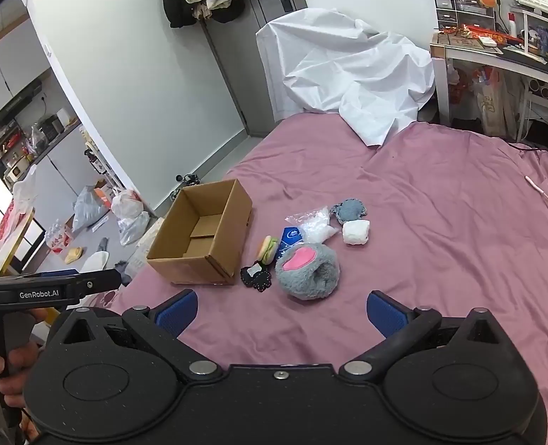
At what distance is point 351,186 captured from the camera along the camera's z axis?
1.762 ft

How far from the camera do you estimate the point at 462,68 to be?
2.184 feet

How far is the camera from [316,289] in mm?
367

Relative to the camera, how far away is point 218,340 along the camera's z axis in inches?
15.72

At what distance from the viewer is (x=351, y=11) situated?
0.828 m

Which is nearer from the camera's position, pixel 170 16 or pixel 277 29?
pixel 277 29

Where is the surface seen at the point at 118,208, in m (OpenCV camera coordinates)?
(-0.922, -0.090, 1.372)

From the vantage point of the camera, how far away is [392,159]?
0.550 metres

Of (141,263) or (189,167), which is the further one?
(189,167)

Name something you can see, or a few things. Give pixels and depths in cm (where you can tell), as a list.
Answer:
- clear plastic bag [315,223]
- burger plush [268,249]: 44.3 cm
- pink heart [300,258]: 37.3 cm
- blue tissue pack [291,239]
- black dotted pouch [257,276]: 45.3 cm
- open cardboard box [203,235]: 58.1 cm

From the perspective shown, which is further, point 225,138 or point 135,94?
point 225,138

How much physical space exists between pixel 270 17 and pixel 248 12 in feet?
0.507

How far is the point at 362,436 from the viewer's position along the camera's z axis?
0.034 m

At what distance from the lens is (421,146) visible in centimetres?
54.5

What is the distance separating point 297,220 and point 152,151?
1.252 metres

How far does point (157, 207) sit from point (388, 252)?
57.24 inches

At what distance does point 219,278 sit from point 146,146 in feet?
4.106

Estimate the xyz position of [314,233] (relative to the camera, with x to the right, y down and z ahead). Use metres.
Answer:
(0.069, 0.018, 0.444)
